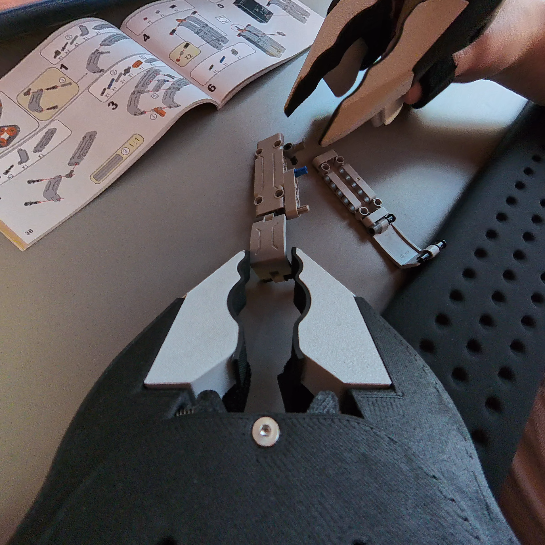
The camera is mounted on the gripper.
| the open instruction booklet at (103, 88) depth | 0.173 meters |
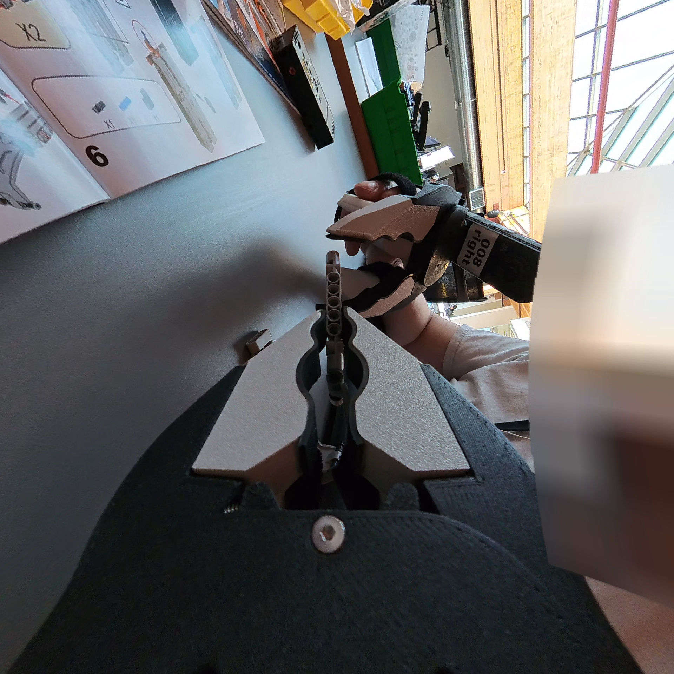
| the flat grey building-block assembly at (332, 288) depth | 0.148 meters |
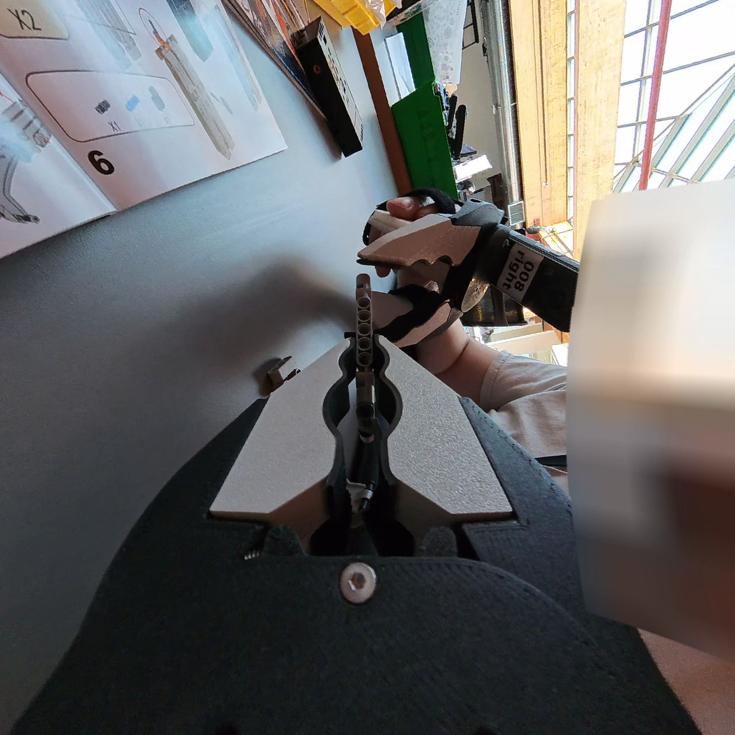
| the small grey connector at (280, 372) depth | 0.179 meters |
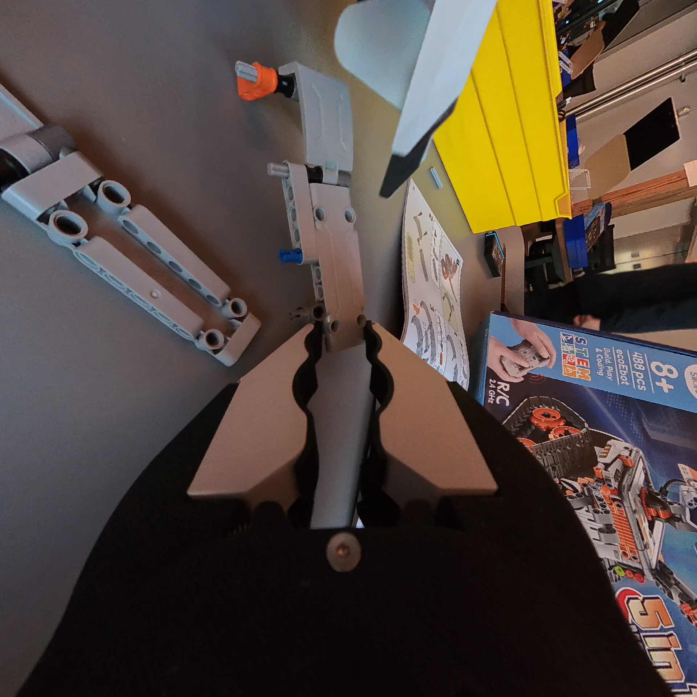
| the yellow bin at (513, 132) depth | 0.269 meters |
